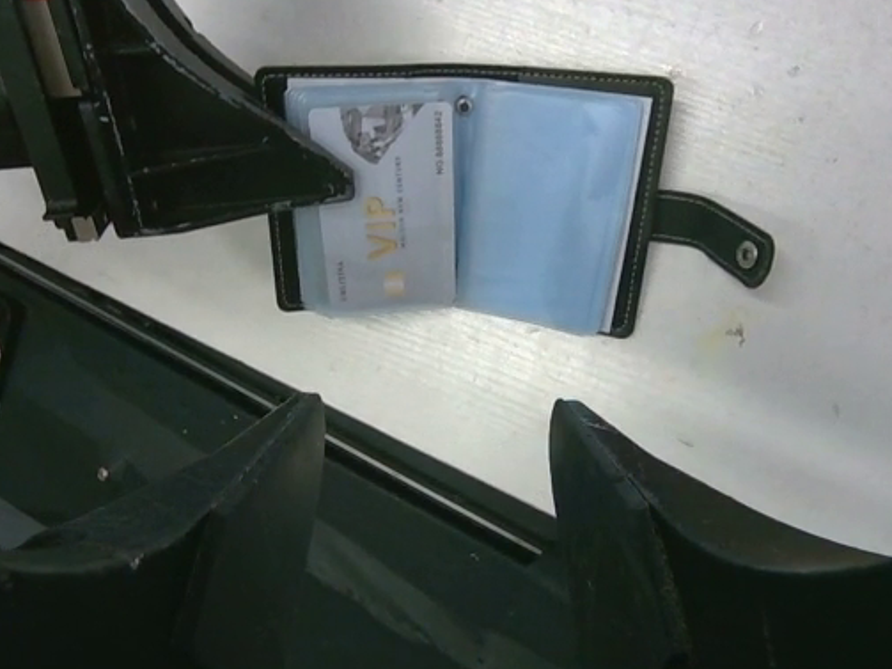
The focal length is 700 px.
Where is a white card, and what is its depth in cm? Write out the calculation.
Pixel: (391, 236)
Edges: (379, 104), (389, 306)
Size in pixels = √((389 − 379)² + (306 − 104)²) = 202 px
Actual size ≈ 8.6 cm
Distance = focal length × actual size / size in pixels = 700 × 8.6 / 202 = 29.8 cm
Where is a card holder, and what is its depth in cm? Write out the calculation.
Pixel: (564, 208)
Edges: (506, 315), (520, 69)
Size in pixels = √((520 − 506)² + (315 − 69)²) = 246 px
Actual size ≈ 10.1 cm
Distance = focal length × actual size / size in pixels = 700 × 10.1 / 246 = 28.7 cm
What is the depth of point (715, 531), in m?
0.077
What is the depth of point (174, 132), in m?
0.240
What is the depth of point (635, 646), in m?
0.083
